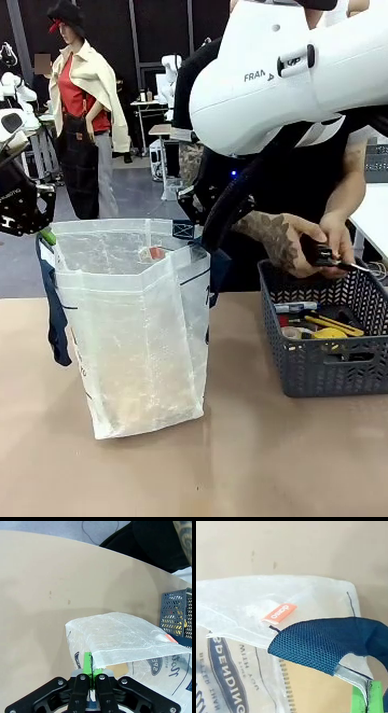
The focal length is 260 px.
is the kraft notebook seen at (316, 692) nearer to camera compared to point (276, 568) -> Yes.
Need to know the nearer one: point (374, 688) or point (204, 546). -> Point (374, 688).
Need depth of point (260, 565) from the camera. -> 0.377 m.
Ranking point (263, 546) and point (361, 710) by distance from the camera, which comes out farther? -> Point (263, 546).
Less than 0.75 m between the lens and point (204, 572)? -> Yes.
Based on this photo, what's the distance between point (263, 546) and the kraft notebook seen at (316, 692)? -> 0.222 m.
